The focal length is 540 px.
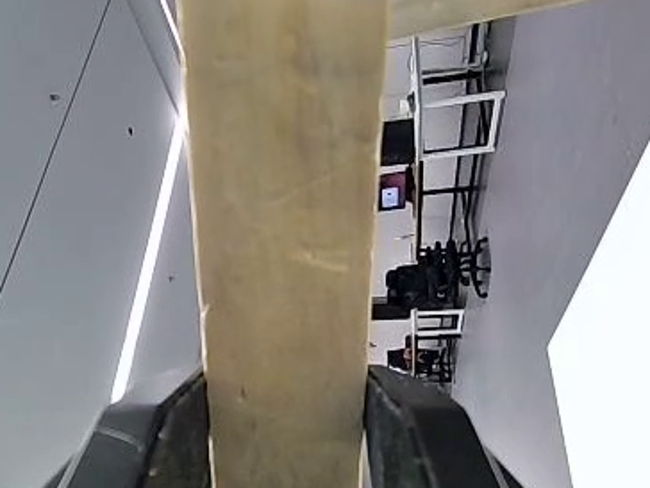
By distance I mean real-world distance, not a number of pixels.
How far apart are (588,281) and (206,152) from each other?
653 millimetres

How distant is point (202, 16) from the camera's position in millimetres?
79

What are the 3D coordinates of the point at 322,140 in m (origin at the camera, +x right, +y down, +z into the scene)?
(-0.001, -0.014, 0.081)

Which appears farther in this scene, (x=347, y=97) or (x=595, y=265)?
(x=595, y=265)

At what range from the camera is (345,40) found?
7.9 cm

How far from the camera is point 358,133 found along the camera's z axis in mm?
81

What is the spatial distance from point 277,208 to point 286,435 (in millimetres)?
38

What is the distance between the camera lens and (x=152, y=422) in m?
0.069

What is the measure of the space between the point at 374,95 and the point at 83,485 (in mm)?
63

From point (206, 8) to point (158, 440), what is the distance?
0.191 ft

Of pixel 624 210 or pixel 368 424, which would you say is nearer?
pixel 368 424

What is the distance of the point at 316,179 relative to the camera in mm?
82

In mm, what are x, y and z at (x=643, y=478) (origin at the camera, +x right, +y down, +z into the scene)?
(292, 214, 487)

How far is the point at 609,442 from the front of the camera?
0.568 meters

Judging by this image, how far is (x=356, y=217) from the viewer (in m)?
0.083

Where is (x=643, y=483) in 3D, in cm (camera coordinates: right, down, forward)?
(29.2, 21.9, 48.6)

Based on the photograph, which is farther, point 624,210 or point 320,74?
point 624,210

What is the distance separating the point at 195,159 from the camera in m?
0.082

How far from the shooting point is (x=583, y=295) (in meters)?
0.667

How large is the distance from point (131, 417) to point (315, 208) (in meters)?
0.040

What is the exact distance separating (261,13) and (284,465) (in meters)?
0.070
